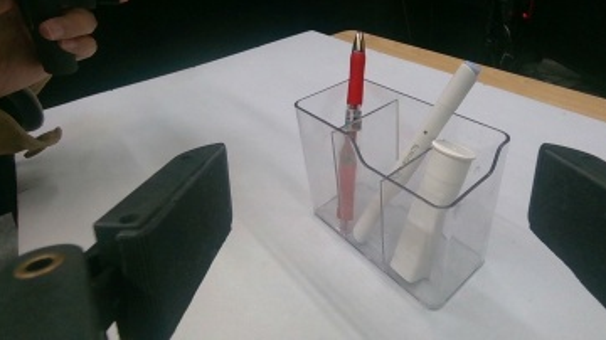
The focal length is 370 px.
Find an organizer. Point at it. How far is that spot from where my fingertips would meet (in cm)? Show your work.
Where the fingertips would meet: at (370, 159), depth ≈ 11.2 cm
Organizer: at (450, 243), depth ≈ 19.3 cm
Forward = object depth − fingertip depth = 19.3 − 11.2 = 8.1 cm
Right of the fingertips ≈ 4.8 cm
Down from the fingertips ≈ 4.9 cm
Total distance = √(forward² + right² + down²) = √(8.1² + 4.8² + 4.9²) = 10.6 cm
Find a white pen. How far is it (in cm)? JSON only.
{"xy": [462, 83], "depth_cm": 20.9}
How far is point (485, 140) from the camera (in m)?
0.214
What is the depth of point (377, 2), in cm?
164.2
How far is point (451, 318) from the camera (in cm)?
21.7
